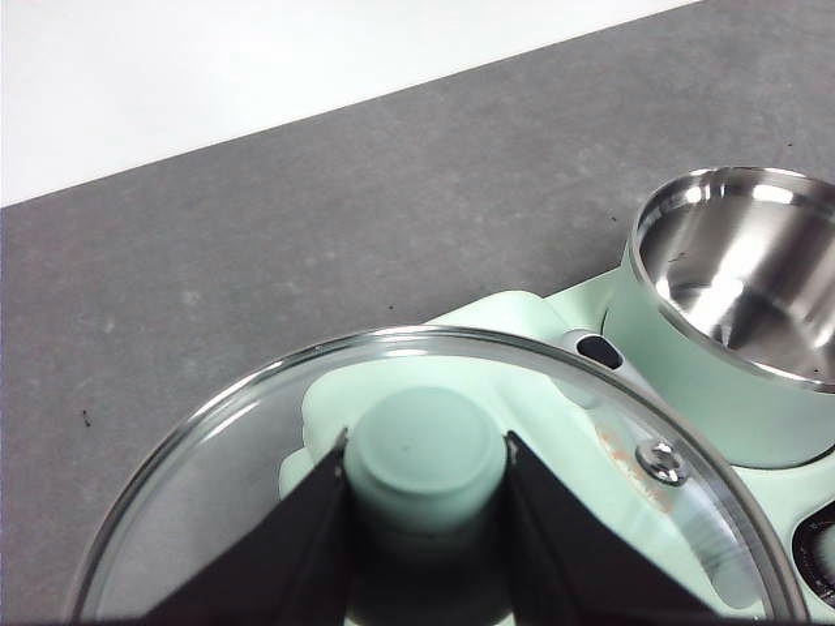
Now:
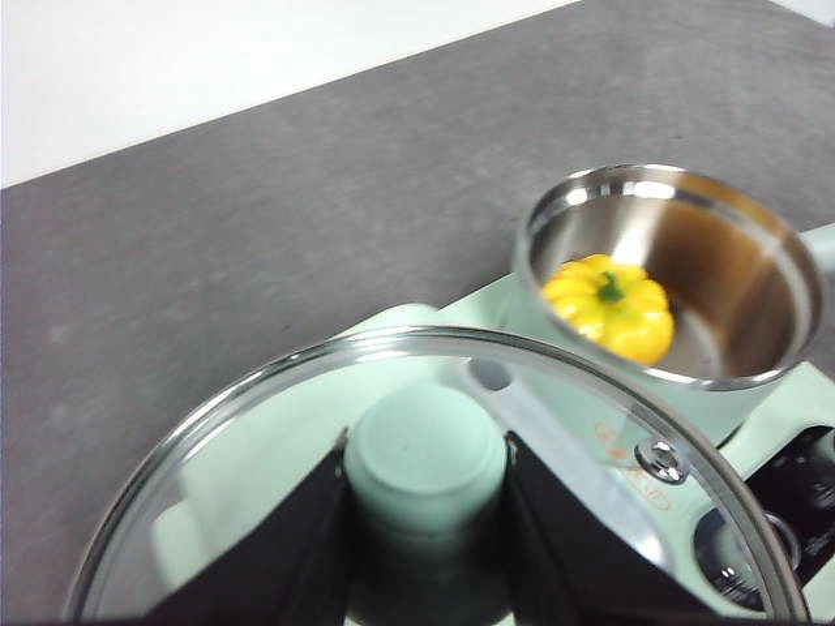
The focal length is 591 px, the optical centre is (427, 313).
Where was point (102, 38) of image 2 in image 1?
[240, 31]
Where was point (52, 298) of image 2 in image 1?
[185, 265]
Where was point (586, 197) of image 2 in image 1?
[701, 196]
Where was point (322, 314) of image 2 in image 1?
[425, 297]
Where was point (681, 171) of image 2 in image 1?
[801, 176]
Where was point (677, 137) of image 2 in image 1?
[790, 145]
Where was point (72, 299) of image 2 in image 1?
[202, 268]
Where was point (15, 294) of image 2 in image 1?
[152, 259]
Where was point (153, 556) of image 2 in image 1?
hidden
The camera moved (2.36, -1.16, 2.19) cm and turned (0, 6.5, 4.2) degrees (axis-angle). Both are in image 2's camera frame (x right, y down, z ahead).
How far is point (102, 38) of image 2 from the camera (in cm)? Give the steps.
Same point in image 1: (240, 31)
Lens distortion: small
Without the rotation = (240, 31) rotated by (0, -6.5, -4.2) degrees = (142, 36)
Disparity in x = 142 − 102 = 40 px
Pixels from centre = 142 − 427 = -285 px
Depth = (focal length × move right − pixels from centre × move ahead) / disparity = (591 × 2.36 − (-285) × 2.19) / 40 = (1394.76 − (-624.15)) / 40 = 2018.91 / 40 = 50.5 cm
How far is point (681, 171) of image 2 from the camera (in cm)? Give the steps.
Same point in image 1: (801, 176)
Lens distortion: small
Without the rotation = (801, 176) rotated by (0, -6.5, -4.2) degrees = (703, 161)
Disparity in x = 703 − 681 = 22 px
Pixels from centre = 703 − 427 = 276 px
Depth = (focal length × move right − pixels from centre × move ahead) / disparity = (591 × 2.36 − 276 × 2.19) / 22 = (1394.76 − 604.44) / 22 = 790.32 / 22 = 35.9 cm
